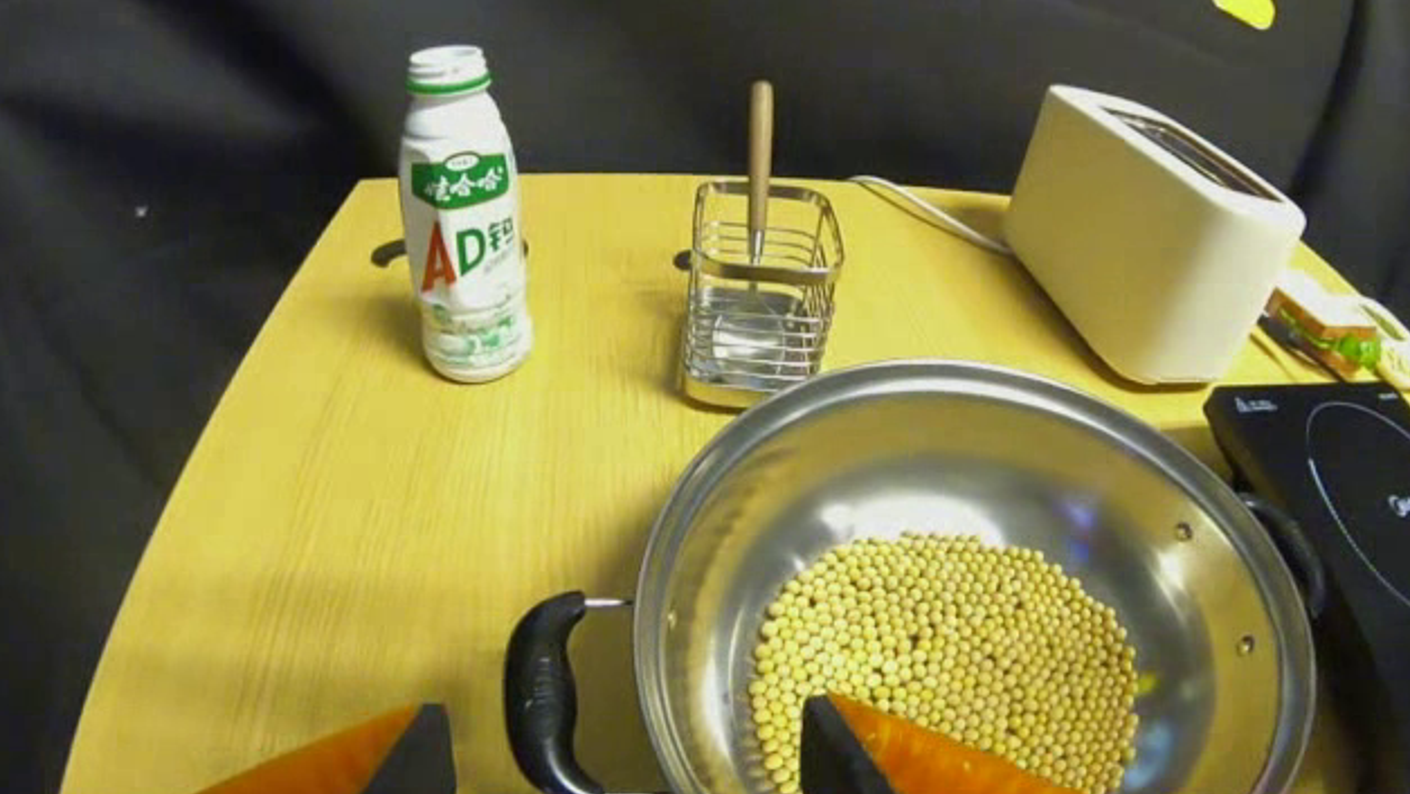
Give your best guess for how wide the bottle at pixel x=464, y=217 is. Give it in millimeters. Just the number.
58
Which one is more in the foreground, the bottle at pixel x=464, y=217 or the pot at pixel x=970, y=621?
pot
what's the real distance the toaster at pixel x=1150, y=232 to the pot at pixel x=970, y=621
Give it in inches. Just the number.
12.1
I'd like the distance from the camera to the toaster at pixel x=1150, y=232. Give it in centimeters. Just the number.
35.5
